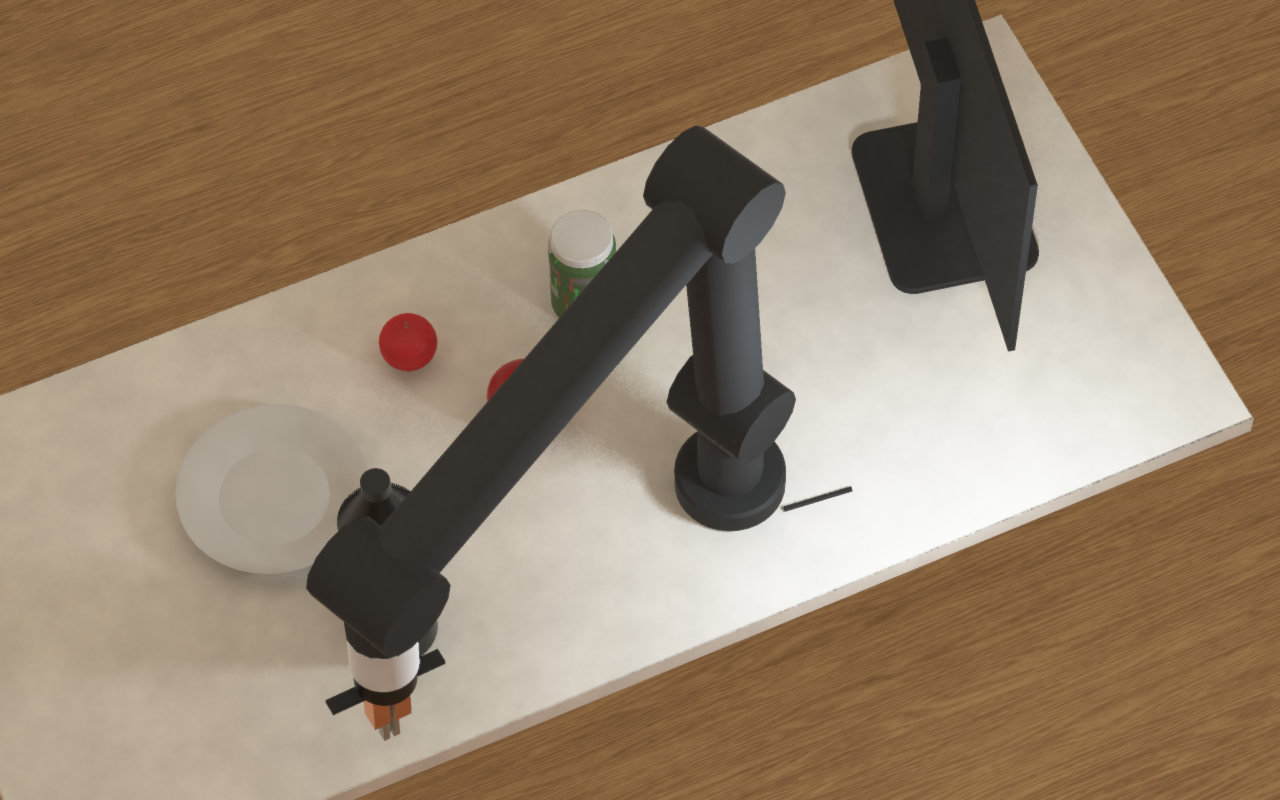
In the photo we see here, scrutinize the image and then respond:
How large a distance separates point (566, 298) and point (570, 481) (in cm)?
20.5

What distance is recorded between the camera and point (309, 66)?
5566mm

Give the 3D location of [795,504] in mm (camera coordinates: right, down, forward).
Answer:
(167, 112, 4089)

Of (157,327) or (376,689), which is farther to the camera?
(157,327)

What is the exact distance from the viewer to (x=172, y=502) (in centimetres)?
410.7

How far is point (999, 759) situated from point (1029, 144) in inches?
39.35

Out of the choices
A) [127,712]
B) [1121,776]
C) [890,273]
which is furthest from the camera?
[1121,776]

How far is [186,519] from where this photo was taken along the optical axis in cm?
407.4

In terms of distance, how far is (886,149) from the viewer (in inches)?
170.05

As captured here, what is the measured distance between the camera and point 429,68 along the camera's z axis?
5.561 metres

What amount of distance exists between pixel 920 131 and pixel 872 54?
1397 mm

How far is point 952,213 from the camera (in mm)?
4274

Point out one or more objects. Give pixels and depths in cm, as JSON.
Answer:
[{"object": "jar", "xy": [577, 254], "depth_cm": 410.3}, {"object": "monitor", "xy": [953, 169], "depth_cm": 418.1}]

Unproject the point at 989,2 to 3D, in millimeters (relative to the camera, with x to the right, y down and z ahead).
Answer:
(513, -584, 5610)

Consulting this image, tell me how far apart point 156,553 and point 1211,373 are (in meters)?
1.161

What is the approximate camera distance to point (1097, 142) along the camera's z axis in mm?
5480

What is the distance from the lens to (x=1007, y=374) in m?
4.177

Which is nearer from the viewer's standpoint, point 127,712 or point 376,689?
point 376,689
